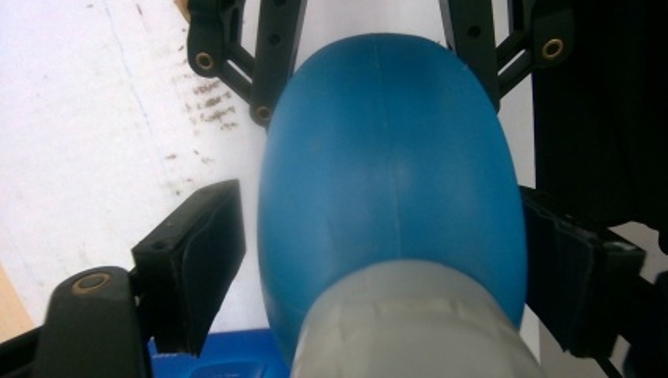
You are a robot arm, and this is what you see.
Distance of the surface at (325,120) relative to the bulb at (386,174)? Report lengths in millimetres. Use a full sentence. A straight line from the bulb at (386,174) to the surface at (325,120) would be 16 millimetres long.
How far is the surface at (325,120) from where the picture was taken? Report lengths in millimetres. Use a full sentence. Along the camera's viewing axis, the surface at (325,120) is 67 millimetres out.
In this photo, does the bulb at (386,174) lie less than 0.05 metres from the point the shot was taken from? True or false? false
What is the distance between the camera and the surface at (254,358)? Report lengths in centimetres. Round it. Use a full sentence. Seen from the camera, the surface at (254,358) lies at a depth of 29 centimetres.
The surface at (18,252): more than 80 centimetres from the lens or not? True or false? false
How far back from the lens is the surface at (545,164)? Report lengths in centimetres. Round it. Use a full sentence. The distance between the lens and the surface at (545,164) is 35 centimetres.
